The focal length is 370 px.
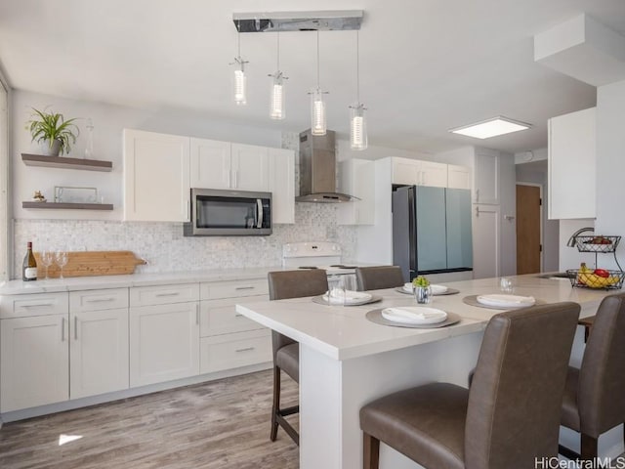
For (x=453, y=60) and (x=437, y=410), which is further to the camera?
(x=453, y=60)

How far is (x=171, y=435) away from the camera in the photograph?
7.61ft

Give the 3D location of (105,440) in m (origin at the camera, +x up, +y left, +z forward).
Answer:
(-1.25, 1.26, 2.28)

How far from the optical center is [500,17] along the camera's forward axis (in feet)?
6.63

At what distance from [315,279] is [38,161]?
2.36 m

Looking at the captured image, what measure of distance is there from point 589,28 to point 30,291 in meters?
3.73

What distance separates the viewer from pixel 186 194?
3.34m

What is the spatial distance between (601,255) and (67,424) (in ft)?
12.7

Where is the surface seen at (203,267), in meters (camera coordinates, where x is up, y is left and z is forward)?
(-0.33, 1.09, 3.73)

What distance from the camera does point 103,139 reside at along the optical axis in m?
3.31

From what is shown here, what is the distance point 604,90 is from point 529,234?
3.88m

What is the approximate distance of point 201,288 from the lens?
315cm

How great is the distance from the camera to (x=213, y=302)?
3188mm

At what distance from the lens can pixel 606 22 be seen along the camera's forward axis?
2094 mm

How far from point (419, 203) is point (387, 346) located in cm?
293

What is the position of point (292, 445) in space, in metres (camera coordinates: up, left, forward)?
(-1.23, 0.12, 2.18)

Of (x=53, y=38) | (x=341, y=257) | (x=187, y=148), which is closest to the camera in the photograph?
(x=53, y=38)

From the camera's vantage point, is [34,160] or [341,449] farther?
[34,160]

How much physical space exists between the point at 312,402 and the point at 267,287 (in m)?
1.96

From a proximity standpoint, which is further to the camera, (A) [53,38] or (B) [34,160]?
(B) [34,160]

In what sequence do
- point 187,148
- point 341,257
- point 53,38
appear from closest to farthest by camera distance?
1. point 53,38
2. point 187,148
3. point 341,257

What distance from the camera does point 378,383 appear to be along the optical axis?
4.84ft

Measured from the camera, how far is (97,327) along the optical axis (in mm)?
2729
